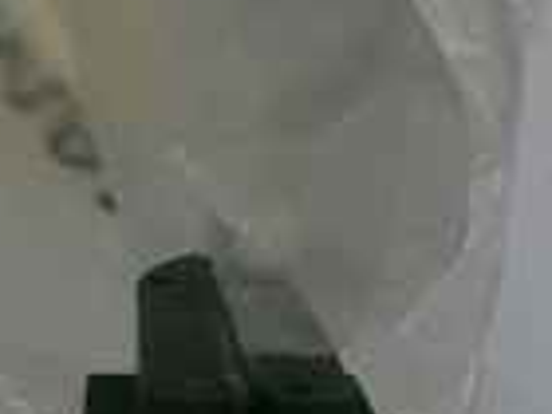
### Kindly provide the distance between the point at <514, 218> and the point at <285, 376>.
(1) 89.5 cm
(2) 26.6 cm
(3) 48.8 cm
2

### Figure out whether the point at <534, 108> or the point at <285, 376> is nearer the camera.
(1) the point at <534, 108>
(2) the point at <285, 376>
2

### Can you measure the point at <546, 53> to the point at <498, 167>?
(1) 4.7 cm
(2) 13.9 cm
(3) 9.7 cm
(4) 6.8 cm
4

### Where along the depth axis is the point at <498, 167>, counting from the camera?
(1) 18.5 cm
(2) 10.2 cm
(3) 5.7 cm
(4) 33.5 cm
4

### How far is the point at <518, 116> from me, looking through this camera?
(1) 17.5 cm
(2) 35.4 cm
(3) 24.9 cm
2

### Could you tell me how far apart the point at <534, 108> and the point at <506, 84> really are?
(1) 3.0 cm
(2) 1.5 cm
2

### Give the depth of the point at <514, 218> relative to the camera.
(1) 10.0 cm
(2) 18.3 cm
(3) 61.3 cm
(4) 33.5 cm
4

